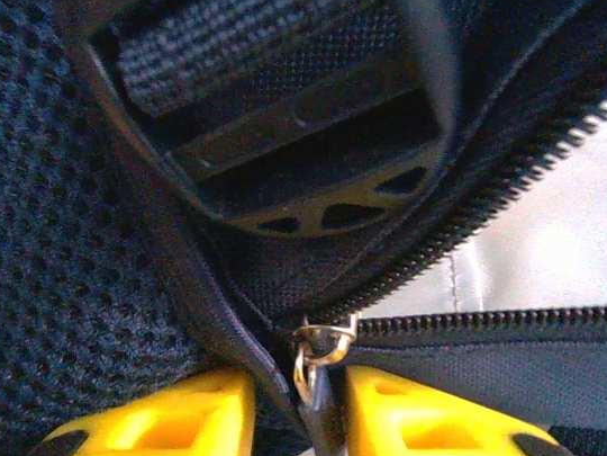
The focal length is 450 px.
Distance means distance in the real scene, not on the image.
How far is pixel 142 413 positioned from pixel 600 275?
0.13m

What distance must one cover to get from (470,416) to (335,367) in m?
0.03

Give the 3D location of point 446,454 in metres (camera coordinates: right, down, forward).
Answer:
(0.019, 0.030, 0.060)

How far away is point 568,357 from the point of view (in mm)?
83

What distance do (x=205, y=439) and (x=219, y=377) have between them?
21 mm

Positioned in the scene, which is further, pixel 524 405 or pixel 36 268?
pixel 524 405

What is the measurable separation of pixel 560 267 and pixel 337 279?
95mm

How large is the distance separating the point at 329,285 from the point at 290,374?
0.02m

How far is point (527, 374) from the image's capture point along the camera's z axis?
85 mm

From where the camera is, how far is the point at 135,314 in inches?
2.81

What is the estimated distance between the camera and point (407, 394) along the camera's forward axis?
7.7cm

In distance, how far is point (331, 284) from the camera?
2.90 inches

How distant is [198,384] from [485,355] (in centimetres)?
5.3

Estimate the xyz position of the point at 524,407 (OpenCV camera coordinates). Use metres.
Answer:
(0.044, 0.035, 0.088)

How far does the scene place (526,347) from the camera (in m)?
0.08

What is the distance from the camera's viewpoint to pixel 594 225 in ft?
0.46

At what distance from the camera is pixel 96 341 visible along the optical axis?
69mm

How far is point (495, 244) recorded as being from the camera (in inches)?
5.54

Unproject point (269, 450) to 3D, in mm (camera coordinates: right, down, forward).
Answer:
(-8, 50, 100)
